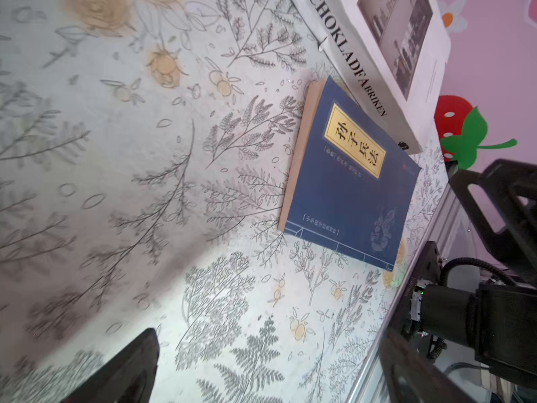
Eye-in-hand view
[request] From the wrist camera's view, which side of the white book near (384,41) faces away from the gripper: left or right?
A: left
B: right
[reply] B
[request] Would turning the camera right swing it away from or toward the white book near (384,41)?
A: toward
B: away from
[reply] A
